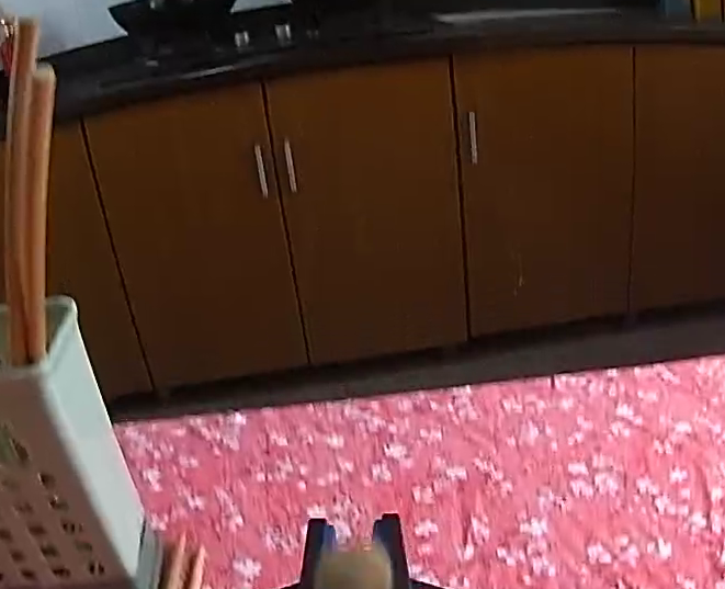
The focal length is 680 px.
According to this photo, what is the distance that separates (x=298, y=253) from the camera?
4.817ft

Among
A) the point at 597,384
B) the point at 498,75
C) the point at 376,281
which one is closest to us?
the point at 597,384

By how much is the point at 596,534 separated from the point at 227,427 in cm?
23.7

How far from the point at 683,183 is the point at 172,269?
1202mm

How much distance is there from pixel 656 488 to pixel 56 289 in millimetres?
1395

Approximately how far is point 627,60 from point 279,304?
95.3 centimetres

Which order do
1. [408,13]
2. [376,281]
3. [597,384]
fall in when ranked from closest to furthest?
[597,384]
[376,281]
[408,13]

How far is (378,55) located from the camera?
51.47 inches

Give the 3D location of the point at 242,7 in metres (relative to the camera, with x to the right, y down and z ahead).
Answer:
(-0.324, -0.802, 1.741)

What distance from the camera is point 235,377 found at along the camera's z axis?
5.215 ft

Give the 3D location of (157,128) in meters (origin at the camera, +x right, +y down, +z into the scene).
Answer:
(-0.415, -0.345, 1.317)

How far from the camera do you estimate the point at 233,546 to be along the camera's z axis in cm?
33.0

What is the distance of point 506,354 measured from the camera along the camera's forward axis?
162.7 centimetres

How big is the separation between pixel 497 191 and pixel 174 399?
905mm

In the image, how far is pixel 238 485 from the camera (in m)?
0.375

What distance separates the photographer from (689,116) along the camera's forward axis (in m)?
1.411

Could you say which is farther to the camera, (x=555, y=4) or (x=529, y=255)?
(x=555, y=4)

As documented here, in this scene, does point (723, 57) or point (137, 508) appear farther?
point (723, 57)

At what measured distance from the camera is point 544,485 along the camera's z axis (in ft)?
1.146

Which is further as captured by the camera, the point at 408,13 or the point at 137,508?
the point at 408,13

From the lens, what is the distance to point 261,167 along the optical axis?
137.7 centimetres

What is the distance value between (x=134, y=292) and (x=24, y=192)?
4.401 ft

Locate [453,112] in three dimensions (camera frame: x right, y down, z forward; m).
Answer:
(0.188, -0.381, 1.369)
